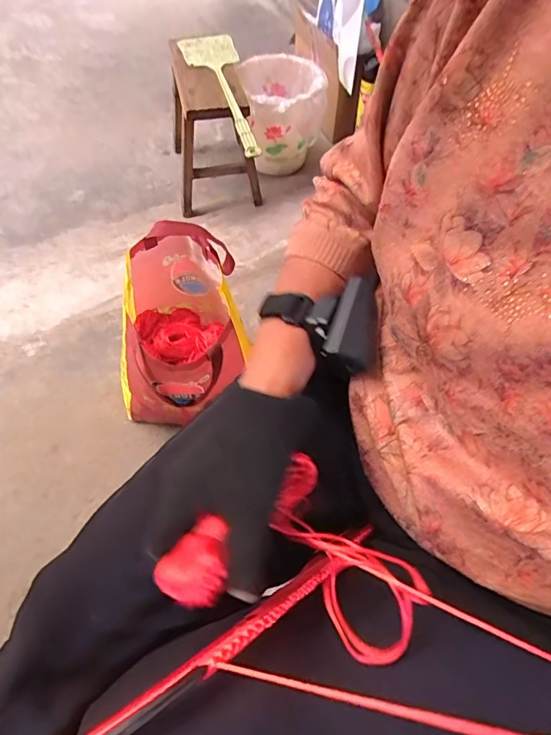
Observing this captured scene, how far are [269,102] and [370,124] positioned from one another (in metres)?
0.808

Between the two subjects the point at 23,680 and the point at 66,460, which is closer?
the point at 23,680

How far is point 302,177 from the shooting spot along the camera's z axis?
4.193ft

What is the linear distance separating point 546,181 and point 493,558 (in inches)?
8.47

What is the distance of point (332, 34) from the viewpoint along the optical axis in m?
1.107

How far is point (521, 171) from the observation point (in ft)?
0.674

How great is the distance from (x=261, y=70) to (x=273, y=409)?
3.574ft

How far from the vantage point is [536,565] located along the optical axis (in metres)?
0.280

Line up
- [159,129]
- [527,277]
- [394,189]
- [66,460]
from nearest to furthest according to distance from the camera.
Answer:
1. [527,277]
2. [394,189]
3. [66,460]
4. [159,129]

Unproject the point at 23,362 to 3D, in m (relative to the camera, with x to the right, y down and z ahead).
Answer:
(-0.522, -0.011, 0.964)

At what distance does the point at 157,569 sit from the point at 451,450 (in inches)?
7.78

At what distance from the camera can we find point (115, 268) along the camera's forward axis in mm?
1103

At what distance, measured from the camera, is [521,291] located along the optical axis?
0.715 ft

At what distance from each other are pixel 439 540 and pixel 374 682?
12.5 centimetres

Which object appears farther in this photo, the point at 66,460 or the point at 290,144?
the point at 290,144

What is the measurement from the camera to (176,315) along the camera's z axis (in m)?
0.877

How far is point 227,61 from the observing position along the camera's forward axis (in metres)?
1.026

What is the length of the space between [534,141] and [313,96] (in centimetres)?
101.4

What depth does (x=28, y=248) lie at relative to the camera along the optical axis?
1.152m

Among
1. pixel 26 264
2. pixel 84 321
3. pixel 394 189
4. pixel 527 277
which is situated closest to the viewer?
pixel 527 277

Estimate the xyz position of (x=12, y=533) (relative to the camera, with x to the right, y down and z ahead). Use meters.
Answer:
(-0.463, 0.292, 0.819)

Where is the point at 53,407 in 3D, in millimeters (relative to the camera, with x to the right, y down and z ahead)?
(-432, 78, 908)
